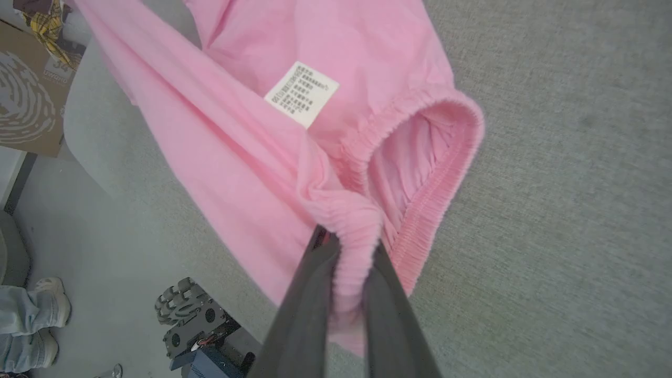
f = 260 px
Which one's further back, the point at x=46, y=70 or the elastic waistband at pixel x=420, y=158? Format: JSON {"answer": "point at x=46, y=70"}
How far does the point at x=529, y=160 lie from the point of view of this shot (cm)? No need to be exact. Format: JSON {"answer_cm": 13}
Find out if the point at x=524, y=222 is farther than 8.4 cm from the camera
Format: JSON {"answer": true}
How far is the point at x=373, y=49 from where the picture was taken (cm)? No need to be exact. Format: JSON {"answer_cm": 16}
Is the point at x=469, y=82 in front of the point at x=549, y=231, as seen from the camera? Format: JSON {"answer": false}
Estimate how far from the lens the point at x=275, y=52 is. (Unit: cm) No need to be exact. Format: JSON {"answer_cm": 20}
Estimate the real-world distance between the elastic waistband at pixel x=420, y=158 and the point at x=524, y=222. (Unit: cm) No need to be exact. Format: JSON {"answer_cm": 6}
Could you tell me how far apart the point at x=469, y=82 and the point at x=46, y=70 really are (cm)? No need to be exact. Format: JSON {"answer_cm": 174}
